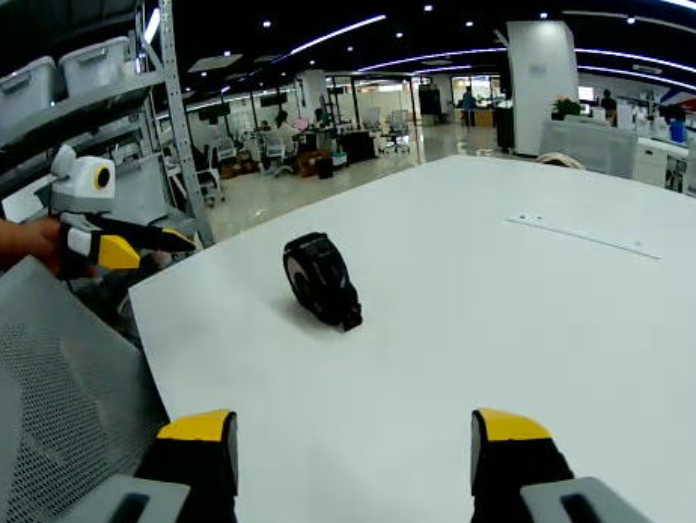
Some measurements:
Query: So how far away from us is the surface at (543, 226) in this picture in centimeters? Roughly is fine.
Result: about 47 centimetres
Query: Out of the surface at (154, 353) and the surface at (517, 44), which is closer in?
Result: the surface at (154, 353)
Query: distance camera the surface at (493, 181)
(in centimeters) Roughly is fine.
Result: about 75 centimetres
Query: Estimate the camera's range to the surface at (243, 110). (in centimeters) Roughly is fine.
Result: about 524 centimetres
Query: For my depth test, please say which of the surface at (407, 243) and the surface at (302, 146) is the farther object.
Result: the surface at (302, 146)
